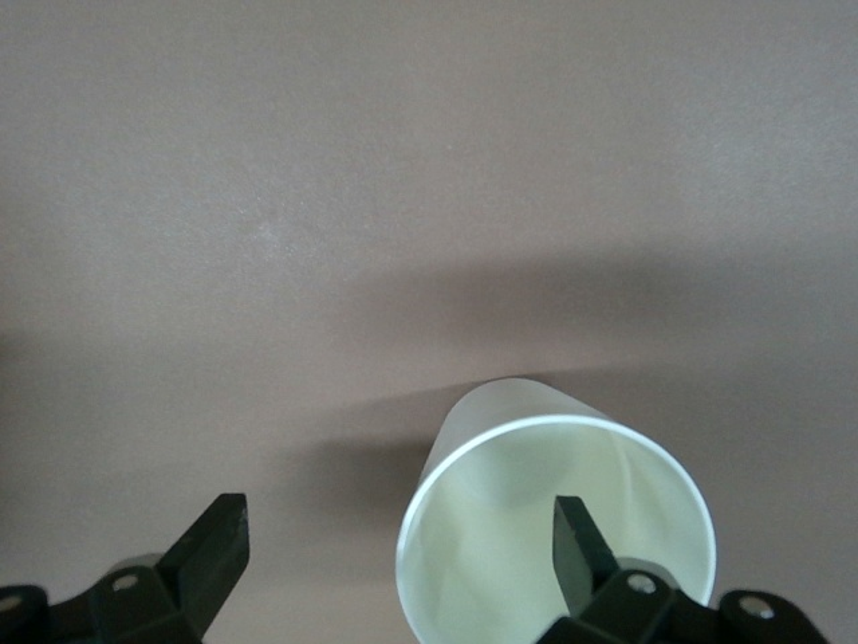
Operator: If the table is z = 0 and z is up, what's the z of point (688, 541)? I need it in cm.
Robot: 7 cm.
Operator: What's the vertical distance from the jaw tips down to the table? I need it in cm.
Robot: 5 cm.
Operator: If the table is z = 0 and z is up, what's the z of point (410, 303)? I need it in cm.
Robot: 0 cm.
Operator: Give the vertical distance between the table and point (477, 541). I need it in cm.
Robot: 2 cm.
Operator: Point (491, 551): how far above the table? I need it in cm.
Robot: 3 cm.
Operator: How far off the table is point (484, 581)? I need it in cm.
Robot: 4 cm.
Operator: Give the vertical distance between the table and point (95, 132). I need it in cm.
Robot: 0 cm.
